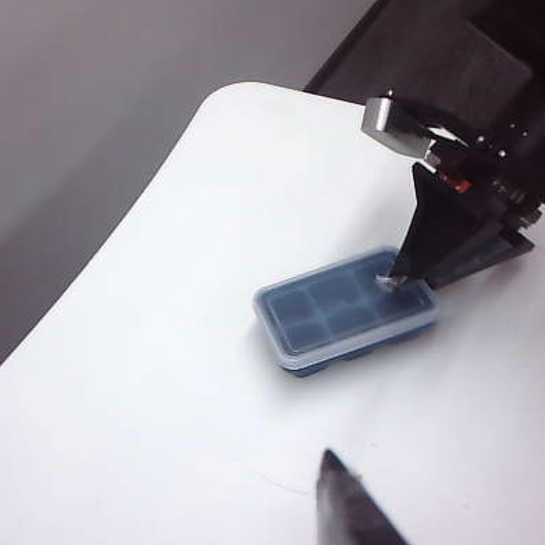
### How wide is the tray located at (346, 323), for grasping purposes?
6.5 cm

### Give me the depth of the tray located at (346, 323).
42.7 cm

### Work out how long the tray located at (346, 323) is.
10.2 cm

